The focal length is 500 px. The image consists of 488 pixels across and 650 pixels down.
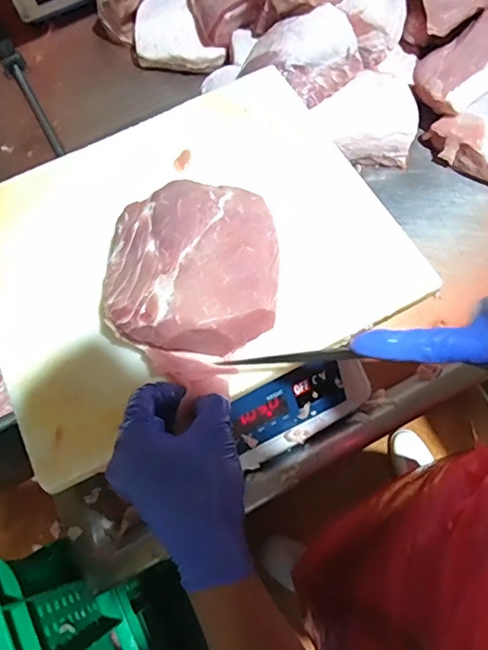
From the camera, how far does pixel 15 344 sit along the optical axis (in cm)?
44.1

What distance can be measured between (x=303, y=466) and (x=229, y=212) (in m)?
0.283

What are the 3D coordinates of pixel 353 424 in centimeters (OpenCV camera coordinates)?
(12.0, 10.8, 55.3)

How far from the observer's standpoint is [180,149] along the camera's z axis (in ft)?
1.646

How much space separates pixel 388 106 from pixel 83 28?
0.526 metres

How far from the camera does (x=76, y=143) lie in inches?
28.90

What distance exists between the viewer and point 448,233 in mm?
658

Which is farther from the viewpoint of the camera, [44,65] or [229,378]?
[44,65]

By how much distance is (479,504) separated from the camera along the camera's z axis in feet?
1.105

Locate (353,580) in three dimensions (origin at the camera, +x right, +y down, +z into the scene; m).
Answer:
(0.121, 0.283, 0.570)

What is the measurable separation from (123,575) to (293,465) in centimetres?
21.2

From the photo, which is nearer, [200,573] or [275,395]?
[200,573]

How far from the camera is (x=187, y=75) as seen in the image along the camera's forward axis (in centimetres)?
76.6

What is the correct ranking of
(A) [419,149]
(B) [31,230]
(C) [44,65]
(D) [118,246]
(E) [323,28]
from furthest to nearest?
(C) [44,65] → (A) [419,149] → (E) [323,28] → (B) [31,230] → (D) [118,246]

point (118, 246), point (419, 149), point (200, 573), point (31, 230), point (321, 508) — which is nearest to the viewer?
point (200, 573)

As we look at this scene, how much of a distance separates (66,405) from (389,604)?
1.018 ft

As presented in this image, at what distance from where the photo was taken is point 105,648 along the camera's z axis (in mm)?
561

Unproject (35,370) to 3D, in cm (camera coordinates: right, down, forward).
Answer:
(-17.6, 3.9, 42.9)

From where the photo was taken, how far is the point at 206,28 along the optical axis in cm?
71.1

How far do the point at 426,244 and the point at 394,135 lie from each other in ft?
0.492

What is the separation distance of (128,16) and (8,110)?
0.230 meters

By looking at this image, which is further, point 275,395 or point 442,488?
point 275,395

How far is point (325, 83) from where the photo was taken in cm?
63.6
